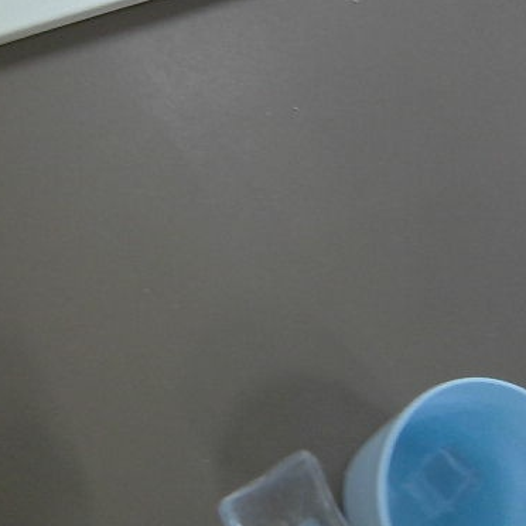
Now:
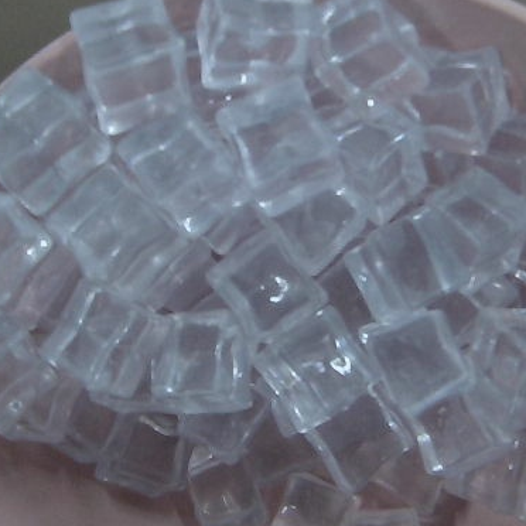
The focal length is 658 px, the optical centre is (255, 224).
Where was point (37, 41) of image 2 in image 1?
out of view
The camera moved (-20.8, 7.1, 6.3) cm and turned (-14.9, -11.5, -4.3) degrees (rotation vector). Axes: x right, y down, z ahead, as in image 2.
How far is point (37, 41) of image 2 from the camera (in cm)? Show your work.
Same point in image 1: out of view, so can't triangulate
Estimated depth ≈ 25.6 cm
